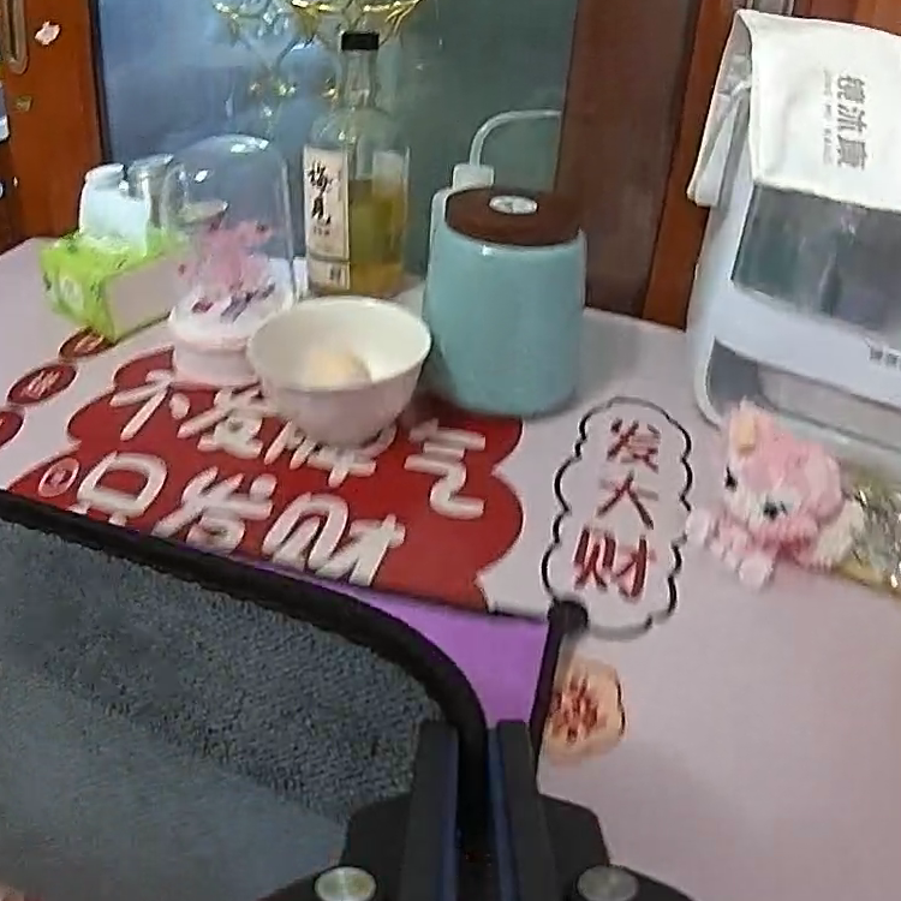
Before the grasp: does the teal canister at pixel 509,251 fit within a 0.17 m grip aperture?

Yes

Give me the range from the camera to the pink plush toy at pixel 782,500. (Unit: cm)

About 36.9 cm from the camera.

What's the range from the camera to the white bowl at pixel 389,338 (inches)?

Looks like 18.2 in.

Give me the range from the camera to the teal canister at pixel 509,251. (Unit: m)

That's 0.411 m.

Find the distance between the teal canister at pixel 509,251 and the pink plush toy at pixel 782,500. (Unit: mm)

It's about 212 mm.

